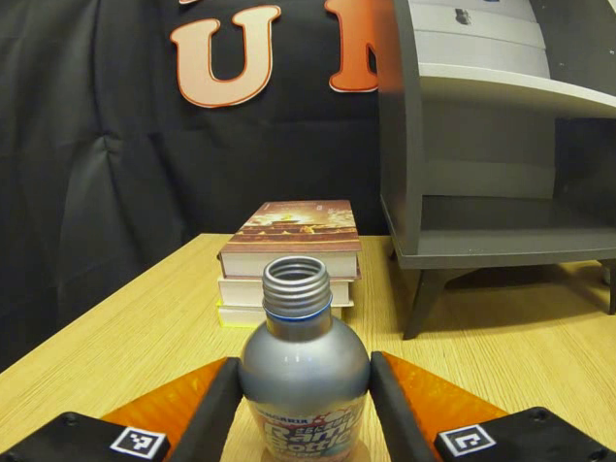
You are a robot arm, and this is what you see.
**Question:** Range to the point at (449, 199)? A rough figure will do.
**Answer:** approx. 48 centimetres

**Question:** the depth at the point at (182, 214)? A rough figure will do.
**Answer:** approx. 87 centimetres

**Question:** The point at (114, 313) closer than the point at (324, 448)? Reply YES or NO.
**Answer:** NO

